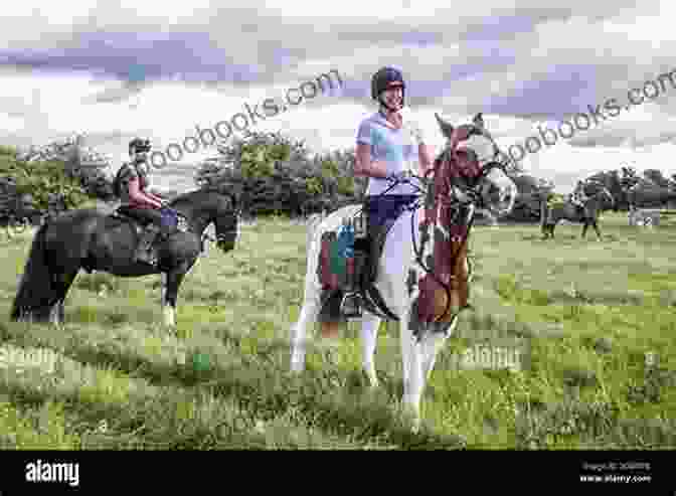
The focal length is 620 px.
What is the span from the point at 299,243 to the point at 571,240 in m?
7.79

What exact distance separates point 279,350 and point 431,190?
2.49 m

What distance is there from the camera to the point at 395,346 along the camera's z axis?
607 centimetres

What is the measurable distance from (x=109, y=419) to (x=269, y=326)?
8.03 feet

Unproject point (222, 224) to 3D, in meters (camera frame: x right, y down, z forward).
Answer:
(-1.40, -0.28, 7.60)

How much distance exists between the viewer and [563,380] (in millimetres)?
5270

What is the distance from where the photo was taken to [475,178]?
3.70m

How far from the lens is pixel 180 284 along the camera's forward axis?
8344mm

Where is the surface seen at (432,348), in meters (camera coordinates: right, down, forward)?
(0.66, 0.70, 4.36)

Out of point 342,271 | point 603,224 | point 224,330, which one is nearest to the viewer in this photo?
point 342,271

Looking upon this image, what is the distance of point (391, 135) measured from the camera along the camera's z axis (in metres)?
4.32

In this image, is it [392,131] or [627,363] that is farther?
[627,363]

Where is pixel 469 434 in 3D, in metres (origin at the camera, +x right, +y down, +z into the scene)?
(0.88, 1.25, 4.18)

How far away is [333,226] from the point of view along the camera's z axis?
17.4 feet

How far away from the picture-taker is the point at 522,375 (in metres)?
5.23

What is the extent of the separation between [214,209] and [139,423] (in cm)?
352

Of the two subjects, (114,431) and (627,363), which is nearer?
(114,431)

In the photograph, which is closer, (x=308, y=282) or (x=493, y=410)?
(x=493, y=410)

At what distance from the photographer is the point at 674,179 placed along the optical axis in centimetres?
726

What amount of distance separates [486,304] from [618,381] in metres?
2.65

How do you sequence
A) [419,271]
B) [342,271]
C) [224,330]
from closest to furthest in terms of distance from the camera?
1. [419,271]
2. [342,271]
3. [224,330]

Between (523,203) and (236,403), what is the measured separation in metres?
3.14

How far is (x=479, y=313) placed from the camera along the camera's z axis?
7.27 meters
